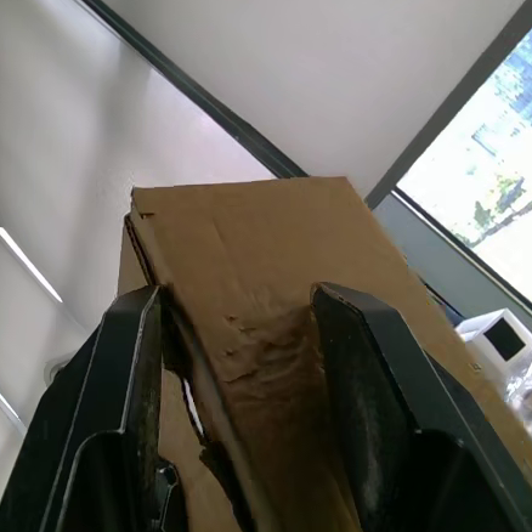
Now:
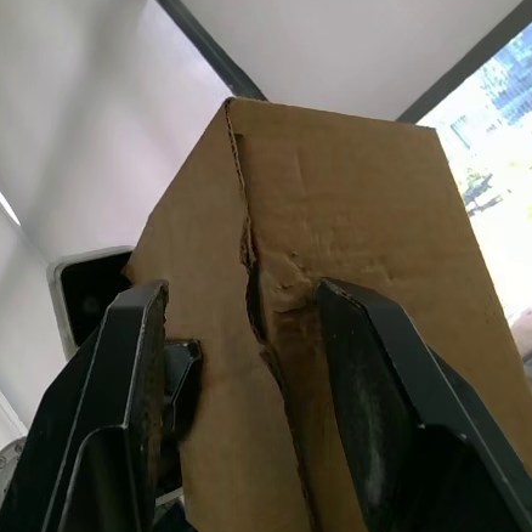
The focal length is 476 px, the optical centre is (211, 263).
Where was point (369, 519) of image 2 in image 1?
on the gripper
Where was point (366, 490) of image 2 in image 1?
on the gripper
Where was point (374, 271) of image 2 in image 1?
hidden
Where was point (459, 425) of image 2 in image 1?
on the gripper
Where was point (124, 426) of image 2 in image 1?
on the gripper
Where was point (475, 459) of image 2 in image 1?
on the gripper
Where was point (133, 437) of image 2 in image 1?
on the gripper
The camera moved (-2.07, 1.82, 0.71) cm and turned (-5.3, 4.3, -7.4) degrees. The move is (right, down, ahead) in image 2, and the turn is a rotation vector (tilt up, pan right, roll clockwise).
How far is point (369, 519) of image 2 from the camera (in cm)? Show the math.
Same point in image 1: it moves with the camera, so can't triangulate
Estimated depth ≈ 7.3 cm
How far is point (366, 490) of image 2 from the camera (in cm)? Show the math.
Same point in image 1: it moves with the camera, so can't triangulate
Estimated depth ≈ 7.3 cm
